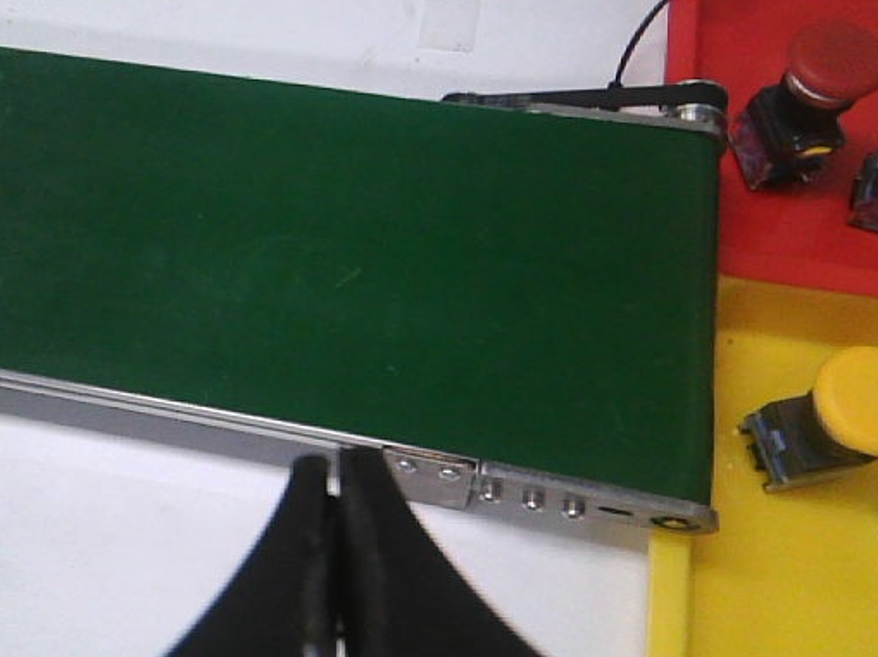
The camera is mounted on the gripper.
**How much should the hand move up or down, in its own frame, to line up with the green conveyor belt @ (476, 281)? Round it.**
Down by 4 centimeters.

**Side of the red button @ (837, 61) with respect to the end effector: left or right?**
Right.

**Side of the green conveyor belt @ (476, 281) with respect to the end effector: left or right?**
Right.

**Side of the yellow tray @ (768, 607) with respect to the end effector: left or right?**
Right.

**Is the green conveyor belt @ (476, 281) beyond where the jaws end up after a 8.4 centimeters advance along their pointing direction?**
Yes.

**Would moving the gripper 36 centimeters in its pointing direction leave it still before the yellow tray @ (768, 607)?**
No.

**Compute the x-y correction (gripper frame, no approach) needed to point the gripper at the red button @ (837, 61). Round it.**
Right by 20 centimeters / up by 4 centimeters.

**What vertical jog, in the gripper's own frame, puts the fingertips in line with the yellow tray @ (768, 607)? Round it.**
Down by 16 centimeters.

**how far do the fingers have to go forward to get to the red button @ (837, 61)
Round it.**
Approximately 26 centimeters.

